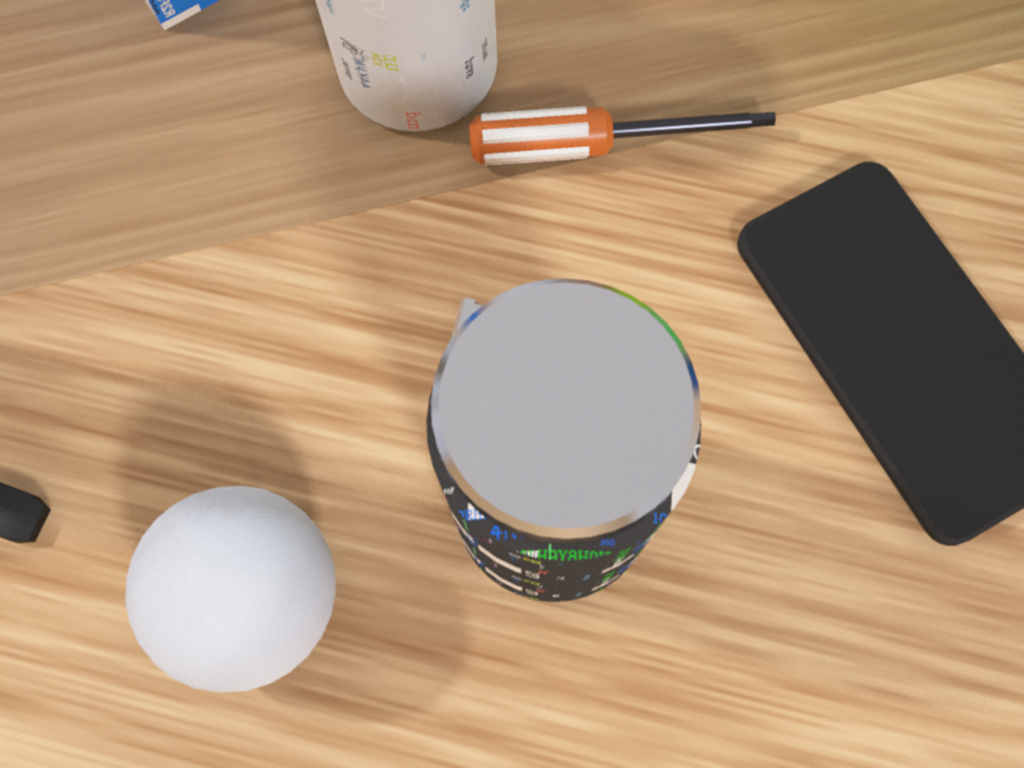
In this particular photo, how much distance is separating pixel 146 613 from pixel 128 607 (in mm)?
14

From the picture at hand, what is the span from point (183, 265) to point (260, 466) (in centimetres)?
8.9

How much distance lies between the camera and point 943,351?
1.299ft

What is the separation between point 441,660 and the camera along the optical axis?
0.37 m

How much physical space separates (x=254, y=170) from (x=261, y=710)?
0.21 m

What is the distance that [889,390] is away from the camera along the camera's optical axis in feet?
1.29

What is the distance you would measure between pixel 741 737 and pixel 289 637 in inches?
6.25

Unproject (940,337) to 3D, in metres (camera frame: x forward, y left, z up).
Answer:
(0.398, -0.161, 0.017)

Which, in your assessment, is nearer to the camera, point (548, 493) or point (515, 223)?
point (548, 493)

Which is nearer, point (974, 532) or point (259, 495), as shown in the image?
point (259, 495)

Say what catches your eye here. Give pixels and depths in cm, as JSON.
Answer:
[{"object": "ball", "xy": [230, 589], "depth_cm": 31.7}, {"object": "jar", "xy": [562, 434], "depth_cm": 25.2}]

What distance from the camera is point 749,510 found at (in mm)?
388

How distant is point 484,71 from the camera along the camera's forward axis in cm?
41.7

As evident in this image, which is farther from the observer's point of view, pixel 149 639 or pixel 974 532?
pixel 974 532

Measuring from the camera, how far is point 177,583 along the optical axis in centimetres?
31.8

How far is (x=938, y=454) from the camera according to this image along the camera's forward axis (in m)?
0.39

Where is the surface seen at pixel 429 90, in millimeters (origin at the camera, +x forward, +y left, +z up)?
(403, 31, 112)

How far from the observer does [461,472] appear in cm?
25.0
